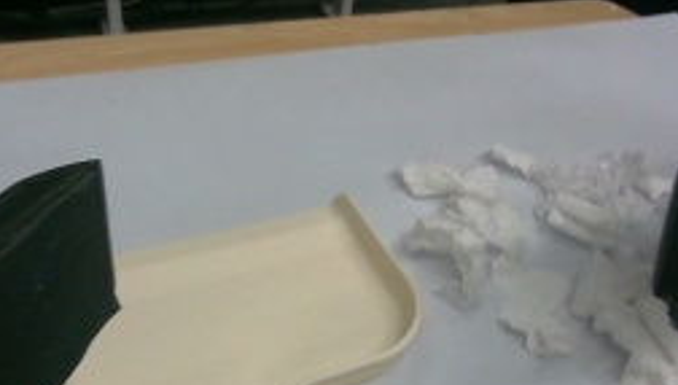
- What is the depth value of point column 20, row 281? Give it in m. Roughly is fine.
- 0.07 m
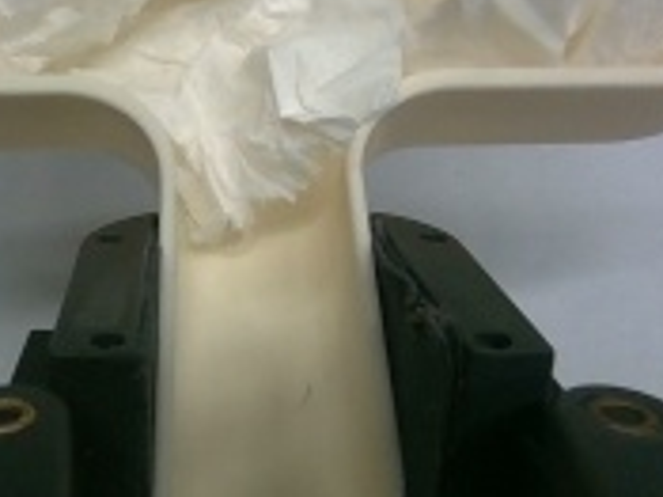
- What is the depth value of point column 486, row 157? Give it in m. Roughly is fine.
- 0.25 m
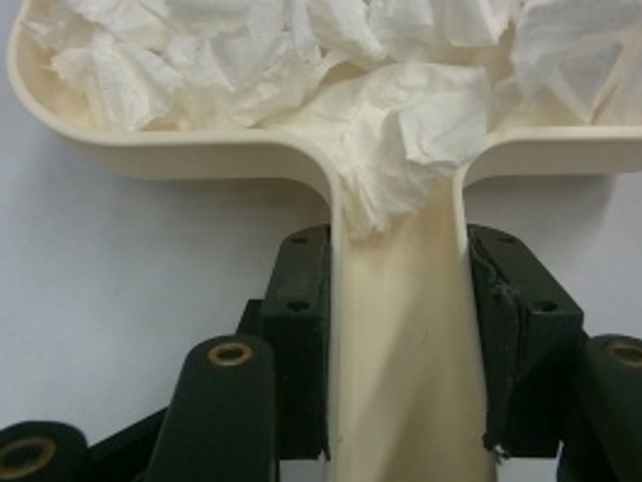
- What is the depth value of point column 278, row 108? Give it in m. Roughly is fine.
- 0.12 m
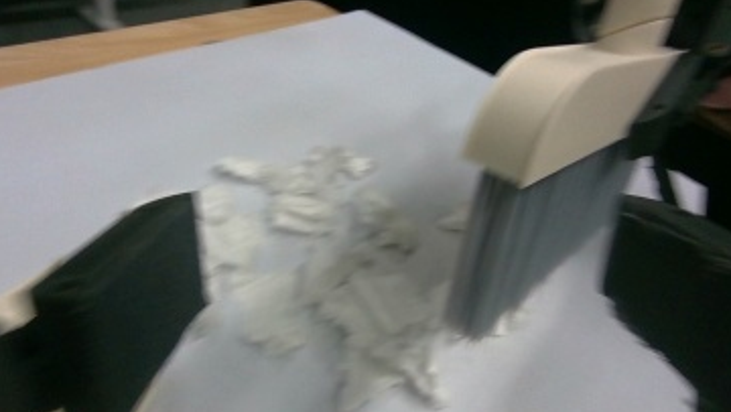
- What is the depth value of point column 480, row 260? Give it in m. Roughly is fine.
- 0.15 m
